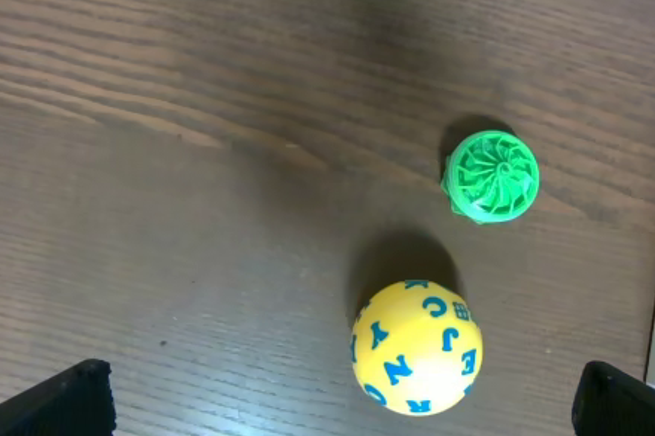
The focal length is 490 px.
Q: Is the target, the green toy, left or right of where the fingers are? Use a full sentence.
A: Compared with the jaws, the green toy is off to the right.
Q: Is the target, the yellow ball, left or right of where the fingers are? Use a full sentence.
A: Compared with the jaws, the yellow ball is off to the right.
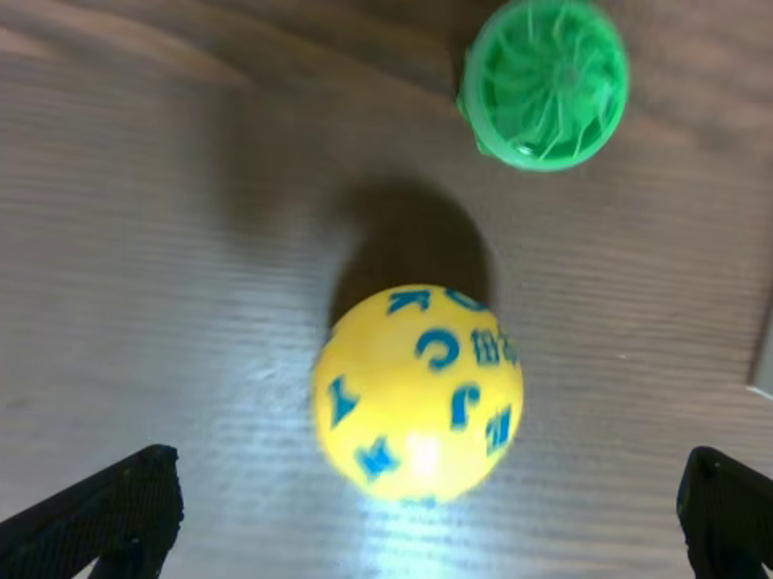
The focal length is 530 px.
Q: Is the target, the green toy, left or right of where the fingers are? Use a full sentence.
A: Compared with the jaws, the green toy is off to the right.
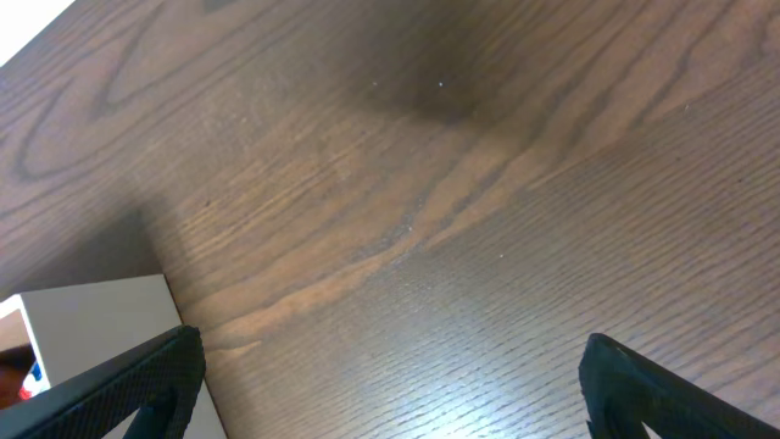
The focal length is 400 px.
Q: Is the target, the white box seen at x=84, y=335, left or right of where the fingers are? Use a full sentence.
A: Compared with the jaws, the white box seen at x=84, y=335 is off to the left.
